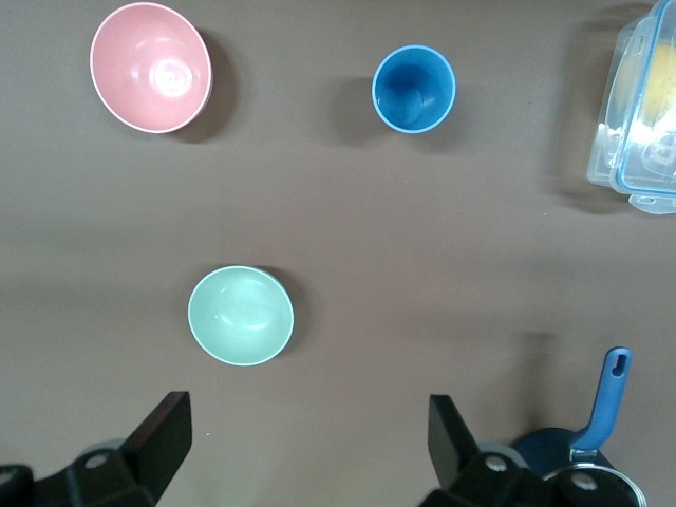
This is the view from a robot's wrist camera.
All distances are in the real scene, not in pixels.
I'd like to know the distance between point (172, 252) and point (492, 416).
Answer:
0.520 m
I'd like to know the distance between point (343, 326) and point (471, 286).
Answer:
0.185 m
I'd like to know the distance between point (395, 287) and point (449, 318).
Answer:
0.089 m
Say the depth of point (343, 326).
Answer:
0.577 m
